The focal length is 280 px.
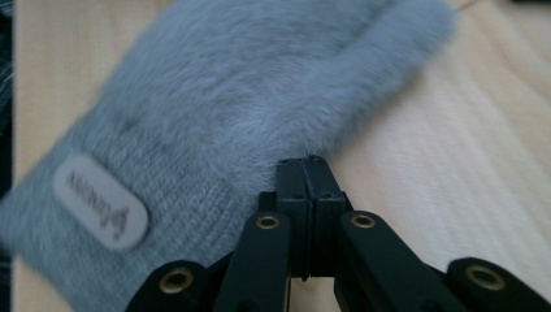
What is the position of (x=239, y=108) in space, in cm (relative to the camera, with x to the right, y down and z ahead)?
(-1.3, -1.8, 10.6)

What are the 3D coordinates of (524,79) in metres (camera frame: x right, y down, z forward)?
(0.106, -0.032, 0.119)

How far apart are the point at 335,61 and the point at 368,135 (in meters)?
0.03

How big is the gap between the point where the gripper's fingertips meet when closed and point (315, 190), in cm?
3.3

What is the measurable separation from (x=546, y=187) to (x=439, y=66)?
0.198 feet

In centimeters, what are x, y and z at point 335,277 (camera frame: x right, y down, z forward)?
(1.7, 3.3, 7.6)

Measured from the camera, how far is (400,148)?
11.6cm

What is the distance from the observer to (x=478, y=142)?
114mm

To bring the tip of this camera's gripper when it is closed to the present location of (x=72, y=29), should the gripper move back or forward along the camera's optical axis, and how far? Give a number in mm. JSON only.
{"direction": "forward", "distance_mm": 43}

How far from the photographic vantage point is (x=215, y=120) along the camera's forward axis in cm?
10.5

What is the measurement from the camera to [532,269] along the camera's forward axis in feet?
0.32

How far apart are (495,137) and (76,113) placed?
0.617 feet

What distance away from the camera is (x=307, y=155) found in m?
0.10

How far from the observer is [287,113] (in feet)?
0.33

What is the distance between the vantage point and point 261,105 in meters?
0.11

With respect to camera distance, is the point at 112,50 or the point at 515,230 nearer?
the point at 515,230

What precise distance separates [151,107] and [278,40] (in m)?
0.06

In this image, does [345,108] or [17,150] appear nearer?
[345,108]

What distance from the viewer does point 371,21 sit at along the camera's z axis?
0.11 m

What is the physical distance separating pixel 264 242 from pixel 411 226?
73mm

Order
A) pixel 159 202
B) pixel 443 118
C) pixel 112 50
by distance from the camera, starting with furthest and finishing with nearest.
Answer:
1. pixel 112 50
2. pixel 443 118
3. pixel 159 202

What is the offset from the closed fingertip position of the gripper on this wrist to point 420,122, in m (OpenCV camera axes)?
(0.054, -0.021, 0.009)

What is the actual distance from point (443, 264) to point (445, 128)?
0.180 feet

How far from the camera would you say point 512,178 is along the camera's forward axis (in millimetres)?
108

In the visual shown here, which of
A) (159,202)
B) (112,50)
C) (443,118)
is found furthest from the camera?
(112,50)

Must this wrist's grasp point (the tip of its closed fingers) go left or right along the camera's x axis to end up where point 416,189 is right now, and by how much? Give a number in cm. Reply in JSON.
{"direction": "right", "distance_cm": 4.8}

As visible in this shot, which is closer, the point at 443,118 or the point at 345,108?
the point at 345,108
